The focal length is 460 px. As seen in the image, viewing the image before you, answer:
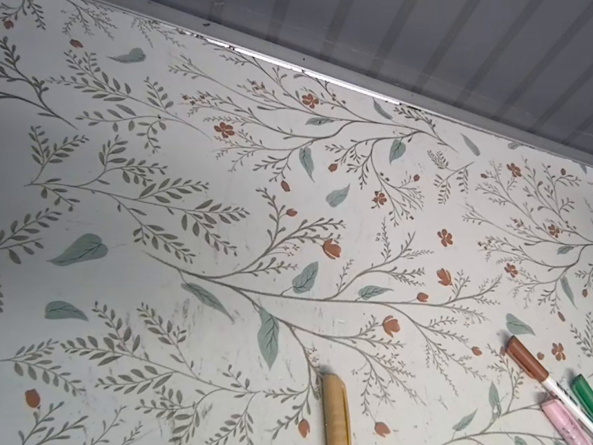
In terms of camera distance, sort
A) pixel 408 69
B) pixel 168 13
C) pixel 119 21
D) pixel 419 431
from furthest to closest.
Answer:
pixel 408 69
pixel 168 13
pixel 119 21
pixel 419 431

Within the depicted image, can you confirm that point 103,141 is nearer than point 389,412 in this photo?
No

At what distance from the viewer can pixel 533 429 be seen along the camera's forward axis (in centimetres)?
34.5

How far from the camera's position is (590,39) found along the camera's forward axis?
0.461m

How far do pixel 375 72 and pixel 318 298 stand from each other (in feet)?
0.920

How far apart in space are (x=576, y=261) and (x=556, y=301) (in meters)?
0.064

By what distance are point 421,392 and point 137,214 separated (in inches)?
9.38

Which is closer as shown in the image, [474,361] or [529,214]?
[474,361]

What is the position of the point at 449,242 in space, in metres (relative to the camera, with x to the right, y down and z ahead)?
(0.145, 0.018, 0.416)

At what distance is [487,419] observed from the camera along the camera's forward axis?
33.8 centimetres

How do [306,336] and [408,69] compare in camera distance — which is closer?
[306,336]

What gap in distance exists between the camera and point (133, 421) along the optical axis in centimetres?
27.8

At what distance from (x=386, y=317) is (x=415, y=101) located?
25.9 cm

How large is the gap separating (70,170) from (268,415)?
206 millimetres

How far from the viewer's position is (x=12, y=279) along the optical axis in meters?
0.301

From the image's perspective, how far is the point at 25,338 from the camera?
0.940 feet

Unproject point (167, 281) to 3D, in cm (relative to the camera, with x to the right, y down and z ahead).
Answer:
(-8.3, 3.9, 32.5)

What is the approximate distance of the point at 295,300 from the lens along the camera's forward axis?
344 mm

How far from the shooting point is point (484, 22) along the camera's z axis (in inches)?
18.19

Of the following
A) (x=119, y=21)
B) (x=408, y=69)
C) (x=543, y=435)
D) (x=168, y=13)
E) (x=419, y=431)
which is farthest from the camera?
(x=408, y=69)

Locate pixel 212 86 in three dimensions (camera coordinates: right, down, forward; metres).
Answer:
(-0.067, -0.106, 0.421)

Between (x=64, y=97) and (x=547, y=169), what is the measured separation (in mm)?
481

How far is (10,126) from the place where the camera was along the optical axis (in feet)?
1.146
